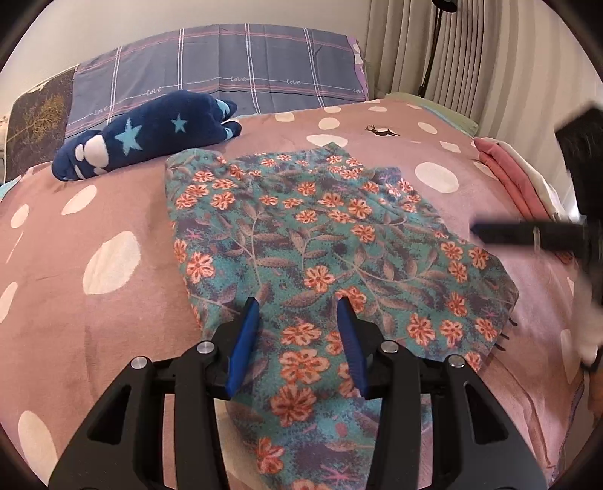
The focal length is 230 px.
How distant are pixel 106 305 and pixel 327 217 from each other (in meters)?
0.180

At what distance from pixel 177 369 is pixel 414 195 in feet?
0.793

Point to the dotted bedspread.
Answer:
[94, 302]

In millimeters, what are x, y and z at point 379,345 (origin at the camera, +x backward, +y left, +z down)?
(-77, -30, 37)

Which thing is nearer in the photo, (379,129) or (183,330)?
(183,330)

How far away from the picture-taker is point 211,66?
0.686 meters

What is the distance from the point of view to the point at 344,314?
10.5 centimetres

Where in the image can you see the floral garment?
(324, 245)

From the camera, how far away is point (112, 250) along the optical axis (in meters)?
0.149

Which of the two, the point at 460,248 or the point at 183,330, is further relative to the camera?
the point at 460,248

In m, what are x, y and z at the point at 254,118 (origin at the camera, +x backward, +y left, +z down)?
(-0.713, 0.156, -0.441)

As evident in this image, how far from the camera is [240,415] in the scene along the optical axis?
0.268 ft

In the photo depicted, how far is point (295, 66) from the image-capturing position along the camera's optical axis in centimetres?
83.6

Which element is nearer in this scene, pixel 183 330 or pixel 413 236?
pixel 183 330

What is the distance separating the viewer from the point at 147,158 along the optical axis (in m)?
0.281

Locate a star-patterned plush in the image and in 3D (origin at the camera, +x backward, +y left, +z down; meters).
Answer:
(151,132), at (-0.252, 0.211, -0.161)

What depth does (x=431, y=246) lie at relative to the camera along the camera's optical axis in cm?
15.8

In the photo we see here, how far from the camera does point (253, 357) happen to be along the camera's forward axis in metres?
0.098

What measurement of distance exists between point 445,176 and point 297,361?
1.056 feet

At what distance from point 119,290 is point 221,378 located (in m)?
0.117
